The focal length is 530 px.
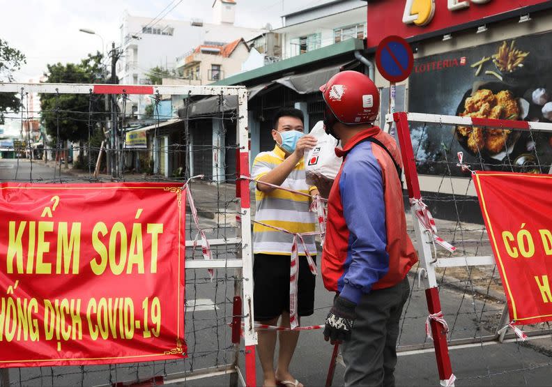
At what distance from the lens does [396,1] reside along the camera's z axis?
43.7ft

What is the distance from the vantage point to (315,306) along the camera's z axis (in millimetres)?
5961

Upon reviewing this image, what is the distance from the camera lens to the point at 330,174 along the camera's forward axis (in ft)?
10.5

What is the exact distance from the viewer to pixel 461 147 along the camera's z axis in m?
12.0

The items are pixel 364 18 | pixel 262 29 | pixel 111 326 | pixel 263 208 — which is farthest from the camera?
pixel 262 29

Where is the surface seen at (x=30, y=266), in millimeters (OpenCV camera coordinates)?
(-1325, 395, 2846)

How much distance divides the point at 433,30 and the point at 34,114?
10.9 metres

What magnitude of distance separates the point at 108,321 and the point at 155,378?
0.59m

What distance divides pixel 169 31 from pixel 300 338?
6954cm

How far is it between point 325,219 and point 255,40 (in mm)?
40009

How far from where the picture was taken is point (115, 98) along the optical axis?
335cm

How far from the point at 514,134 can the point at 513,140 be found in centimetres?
13

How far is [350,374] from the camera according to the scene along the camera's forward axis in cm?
244

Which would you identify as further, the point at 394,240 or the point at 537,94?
the point at 537,94

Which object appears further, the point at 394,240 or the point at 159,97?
the point at 159,97

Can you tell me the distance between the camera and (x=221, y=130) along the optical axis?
345 cm

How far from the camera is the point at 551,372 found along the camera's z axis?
4191mm

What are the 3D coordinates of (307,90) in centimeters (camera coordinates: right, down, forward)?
(89, -294, 1513)

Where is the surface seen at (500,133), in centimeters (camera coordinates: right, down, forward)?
(475, -127, 1119)

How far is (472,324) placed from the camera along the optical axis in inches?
216

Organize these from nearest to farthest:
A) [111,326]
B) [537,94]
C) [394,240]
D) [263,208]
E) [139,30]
[394,240] < [111,326] < [263,208] < [537,94] < [139,30]

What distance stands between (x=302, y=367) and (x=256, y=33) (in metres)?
68.1

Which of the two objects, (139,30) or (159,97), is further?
(139,30)
